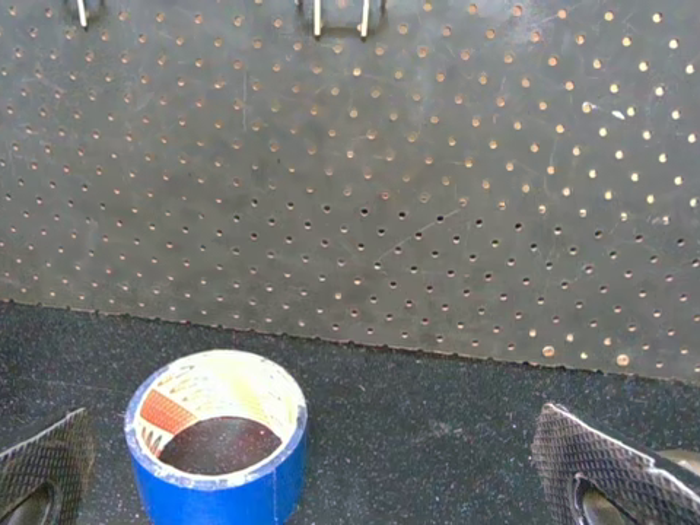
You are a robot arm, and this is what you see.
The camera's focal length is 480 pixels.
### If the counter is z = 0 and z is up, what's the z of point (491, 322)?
It's 33 millimeters up.

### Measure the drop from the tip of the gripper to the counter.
The drop is 157 millimeters.

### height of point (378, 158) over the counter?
Its height is 144 millimeters.

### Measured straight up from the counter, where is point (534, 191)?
It's 131 millimeters up.

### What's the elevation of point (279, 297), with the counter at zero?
It's 35 millimeters up.

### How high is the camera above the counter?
It's 231 millimeters up.

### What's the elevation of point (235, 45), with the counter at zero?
It's 209 millimeters up.

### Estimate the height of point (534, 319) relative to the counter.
Its height is 40 millimeters.

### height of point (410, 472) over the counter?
It's 0 millimeters up.

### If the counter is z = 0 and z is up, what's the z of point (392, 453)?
Its height is 0 millimeters.

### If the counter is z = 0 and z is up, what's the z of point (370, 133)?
Its height is 160 millimeters.

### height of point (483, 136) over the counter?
It's 163 millimeters up.

